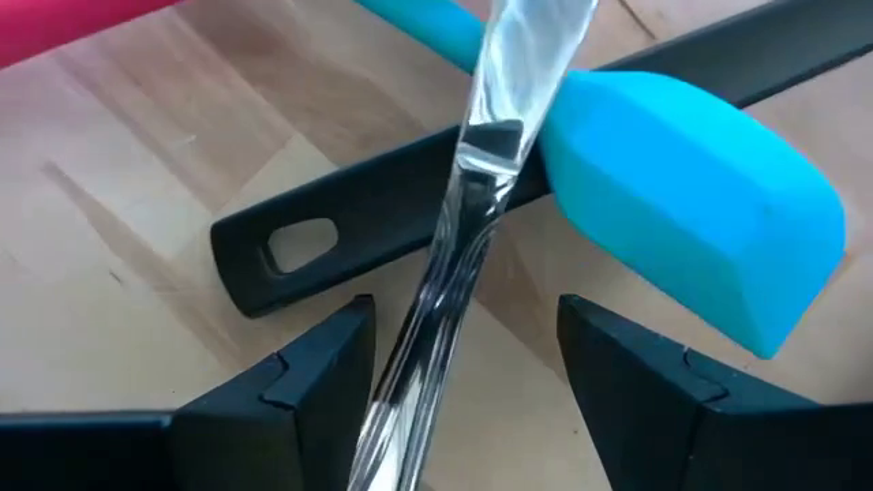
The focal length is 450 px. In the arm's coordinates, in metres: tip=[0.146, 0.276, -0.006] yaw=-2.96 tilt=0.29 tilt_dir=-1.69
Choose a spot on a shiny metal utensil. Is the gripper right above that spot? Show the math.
Shiny metal utensil: pixel (471, 205)
Spot straight below the gripper: (475, 313)
Error right in the picture ≈ -0.004 m
Error up in the picture ≈ 0.027 m
Picture right, in the arm's axes = (cos(yaw), sin(yaw)) = (cos(-2.96), sin(-2.96)) = (-0.984, -0.181)
Picture up, in the arm's axes = (-sin(yaw), cos(yaw)) = (0.181, -0.984)
Move = error right · picture right + error up · picture up = -0.004 · (-0.984, -0.181) + 0.027 · (0.181, -0.984) = (0.009, -0.026) m
Goal = tip + move = (0.146, 0.276) + (0.009, -0.026) = (0.155, 0.250) m
Length of the move = √(0.009² + (-0.026)²) = 0.028 m
Lined up (within 0.02 m)? 0.028 ≥ 0.02, so no
